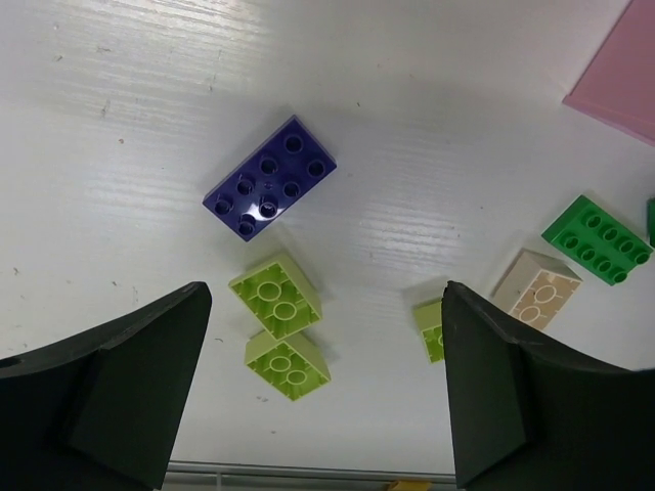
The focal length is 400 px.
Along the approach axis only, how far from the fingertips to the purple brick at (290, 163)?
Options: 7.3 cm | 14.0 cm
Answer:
7.3 cm
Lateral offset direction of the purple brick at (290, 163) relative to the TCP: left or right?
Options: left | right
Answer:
left
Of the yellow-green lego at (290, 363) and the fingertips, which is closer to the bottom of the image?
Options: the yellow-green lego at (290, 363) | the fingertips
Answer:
the yellow-green lego at (290, 363)
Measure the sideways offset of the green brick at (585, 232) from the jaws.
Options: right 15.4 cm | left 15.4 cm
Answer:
right 15.4 cm
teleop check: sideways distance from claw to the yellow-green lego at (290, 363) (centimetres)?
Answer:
left 1.7 cm
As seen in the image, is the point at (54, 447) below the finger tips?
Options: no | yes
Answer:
yes
